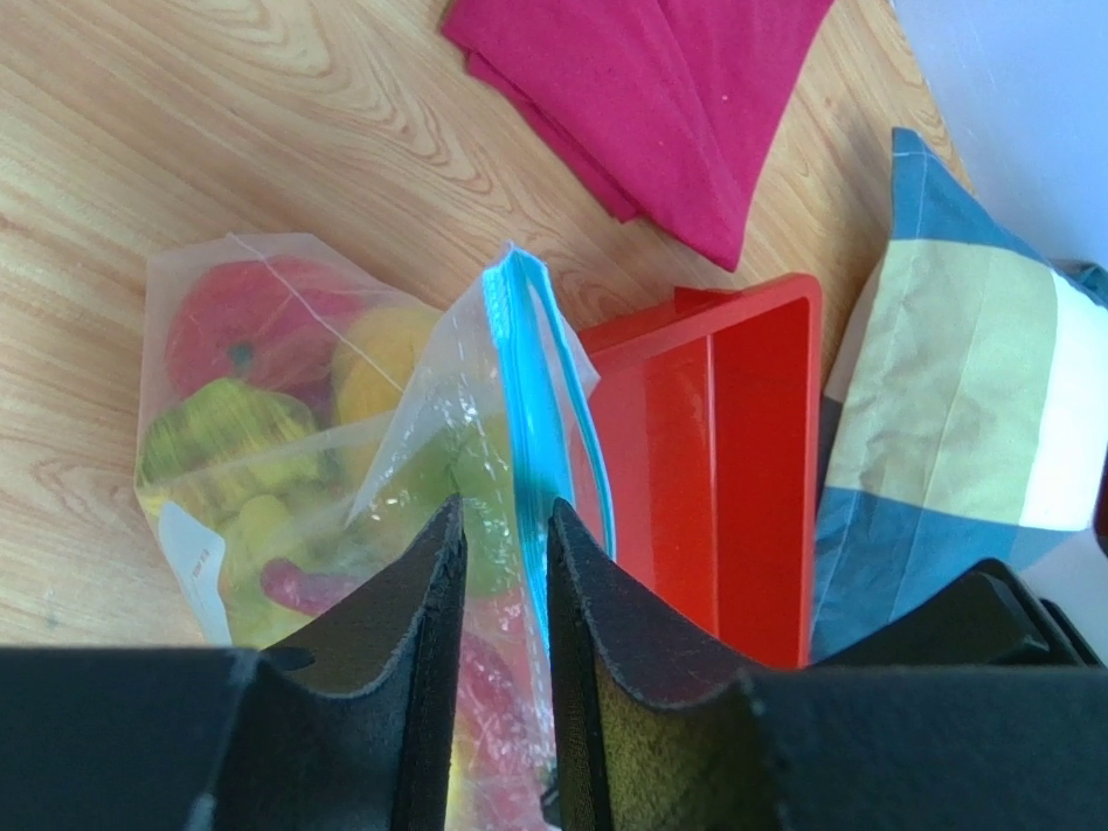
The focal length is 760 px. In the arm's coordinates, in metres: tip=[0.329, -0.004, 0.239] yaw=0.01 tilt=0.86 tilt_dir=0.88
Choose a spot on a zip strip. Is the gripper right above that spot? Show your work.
Zip strip: at (526, 376)
Going straight down, the gripper lands at: (492, 506)
Gap right in the picture: about 0.008 m
Gap up in the picture: about 0.026 m
Picture right, in the arm's axes = (cos(yaw), sin(yaw)) = (cos(0.01), sin(0.01)) = (1.000, 0.010)
Picture up, in the arm's axes = (-sin(yaw), cos(yaw)) = (-0.010, 1.000)
Move = gap right * picture right + gap up * picture up = 0.008 * (1.000, 0.010) + 0.026 * (-0.010, 1.000) = (0.008, 0.026) m
New position = tip + move = (0.329, -0.004) + (0.008, 0.026) = (0.337, 0.022) m
Length of the move = sqrt(0.008^2 + 0.026^2) = 0.027 m
Lined up (within 0.02 m)? 0.027 >= 0.02, so no
